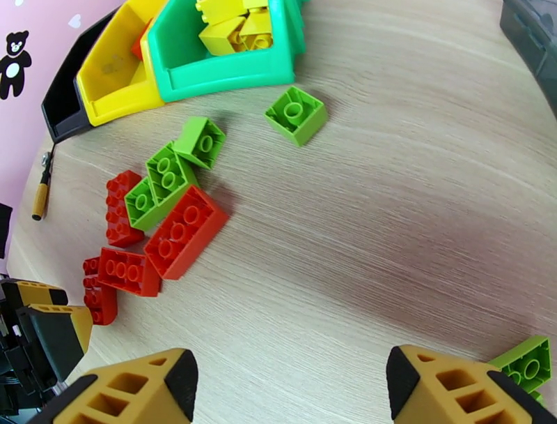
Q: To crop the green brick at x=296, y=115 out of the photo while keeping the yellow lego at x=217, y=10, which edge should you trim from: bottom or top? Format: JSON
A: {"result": "bottom"}
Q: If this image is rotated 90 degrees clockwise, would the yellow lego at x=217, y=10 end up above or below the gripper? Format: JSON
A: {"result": "above"}
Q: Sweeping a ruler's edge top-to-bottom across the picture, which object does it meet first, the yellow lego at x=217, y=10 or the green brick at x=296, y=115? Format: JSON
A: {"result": "the yellow lego"}
